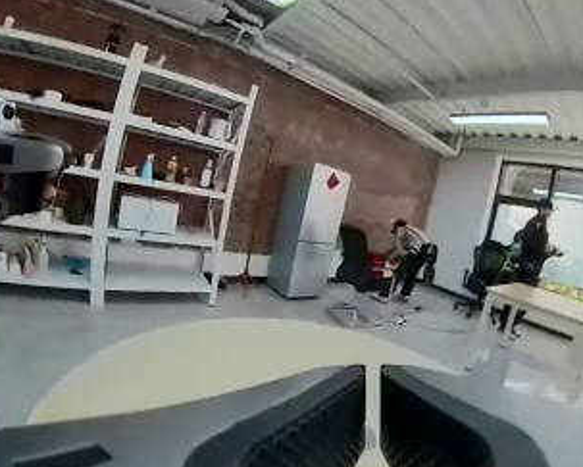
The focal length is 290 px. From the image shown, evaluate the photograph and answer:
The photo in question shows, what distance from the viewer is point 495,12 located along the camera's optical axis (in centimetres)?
162.8

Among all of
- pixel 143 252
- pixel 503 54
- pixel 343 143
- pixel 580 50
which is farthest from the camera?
pixel 343 143

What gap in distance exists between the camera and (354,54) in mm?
3239

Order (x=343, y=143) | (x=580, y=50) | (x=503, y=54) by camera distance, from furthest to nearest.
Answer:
(x=343, y=143) → (x=503, y=54) → (x=580, y=50)

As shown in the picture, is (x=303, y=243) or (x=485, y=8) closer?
(x=485, y=8)

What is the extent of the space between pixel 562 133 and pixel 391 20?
334.3 cm

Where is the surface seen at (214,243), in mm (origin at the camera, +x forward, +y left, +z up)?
(2848, 737, -93)

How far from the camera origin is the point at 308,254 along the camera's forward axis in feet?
11.643

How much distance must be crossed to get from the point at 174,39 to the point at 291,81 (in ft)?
4.954

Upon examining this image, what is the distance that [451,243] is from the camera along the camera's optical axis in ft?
16.683

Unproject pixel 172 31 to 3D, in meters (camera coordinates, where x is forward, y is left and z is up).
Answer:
(2.803, 1.399, 2.146)

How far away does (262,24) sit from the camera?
2.752 meters

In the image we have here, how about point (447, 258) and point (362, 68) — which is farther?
point (447, 258)

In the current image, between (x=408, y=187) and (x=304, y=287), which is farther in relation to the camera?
(x=408, y=187)

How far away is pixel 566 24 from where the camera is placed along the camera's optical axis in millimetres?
1314

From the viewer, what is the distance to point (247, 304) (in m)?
3.253

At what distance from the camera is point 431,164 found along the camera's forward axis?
208.03 inches

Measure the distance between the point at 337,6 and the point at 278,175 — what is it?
82.63 inches

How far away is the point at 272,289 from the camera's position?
3.871 meters

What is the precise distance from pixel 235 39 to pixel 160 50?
2.672ft

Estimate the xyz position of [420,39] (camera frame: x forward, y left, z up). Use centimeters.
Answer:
(246.2, -125.0, 204.7)

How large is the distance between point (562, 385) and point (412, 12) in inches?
156.87

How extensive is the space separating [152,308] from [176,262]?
2.538ft
